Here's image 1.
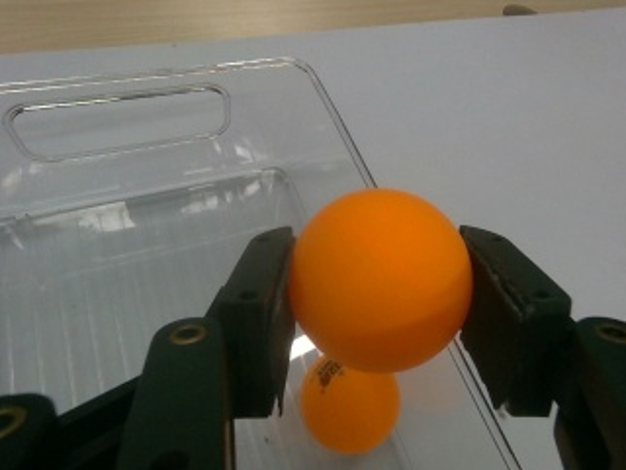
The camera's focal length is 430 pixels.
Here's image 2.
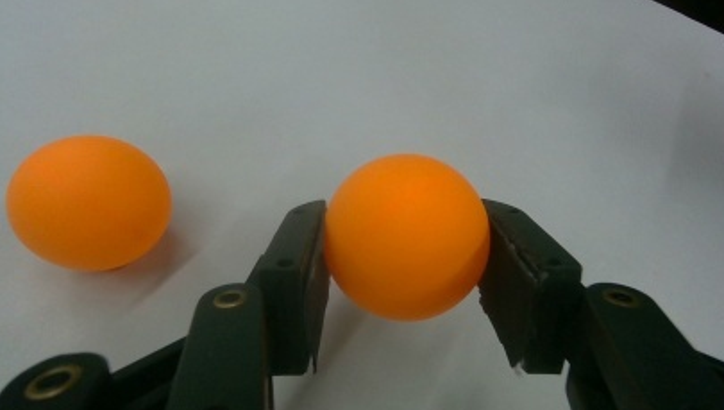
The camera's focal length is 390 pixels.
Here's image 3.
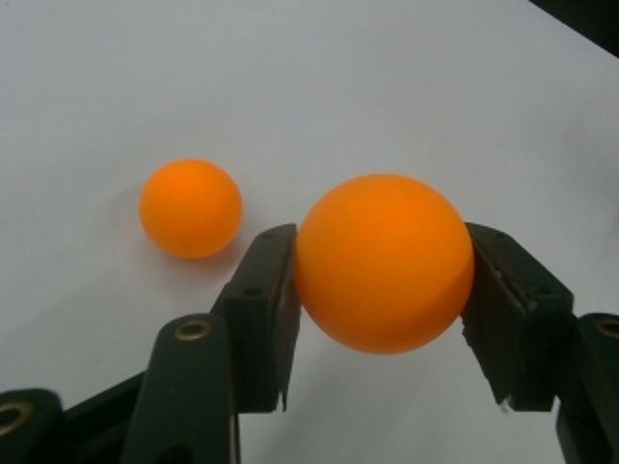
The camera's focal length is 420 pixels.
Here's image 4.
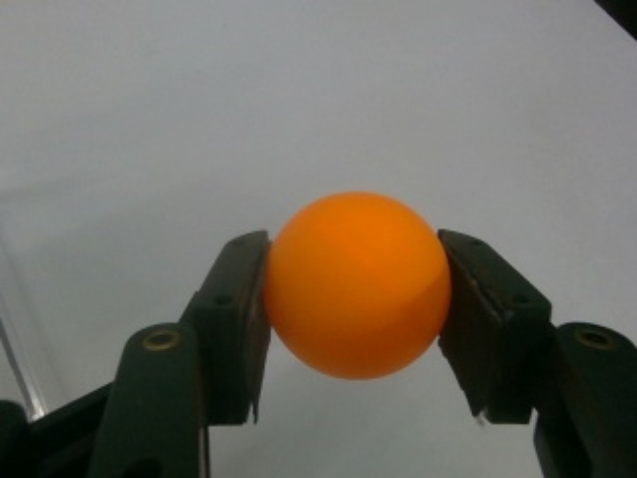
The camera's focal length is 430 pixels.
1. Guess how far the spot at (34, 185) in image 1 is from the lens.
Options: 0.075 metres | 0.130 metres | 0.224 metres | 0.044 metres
0.224 metres
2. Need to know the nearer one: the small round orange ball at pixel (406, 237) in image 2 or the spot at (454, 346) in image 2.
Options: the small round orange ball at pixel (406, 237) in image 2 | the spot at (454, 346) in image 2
the small round orange ball at pixel (406, 237) in image 2
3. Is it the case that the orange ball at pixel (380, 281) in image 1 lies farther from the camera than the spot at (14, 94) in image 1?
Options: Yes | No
No
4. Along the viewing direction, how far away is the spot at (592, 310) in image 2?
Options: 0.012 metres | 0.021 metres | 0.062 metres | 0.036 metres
0.062 metres
